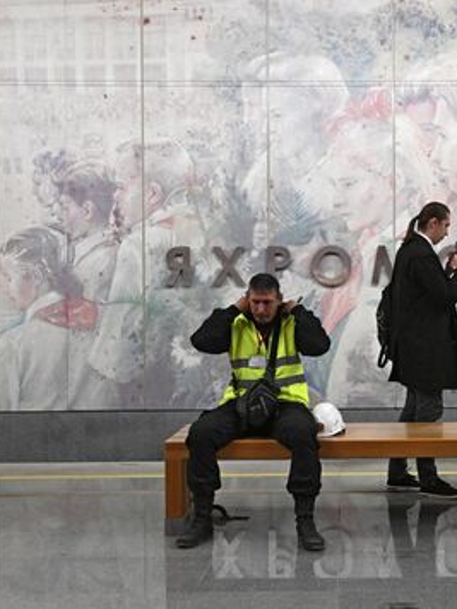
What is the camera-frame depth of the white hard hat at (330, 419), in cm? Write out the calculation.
Edges: (324, 402), (334, 436)
Real size across the view: about 22.9 cm
Apparent size = sqrt((334 - 324)^2 + (436 - 402)^2) = 35 px
Focal length: about 1080 px
Distance from the camera = focal length * real size / apparent size = 1080 * 22.9 / 35 = 706.6 cm
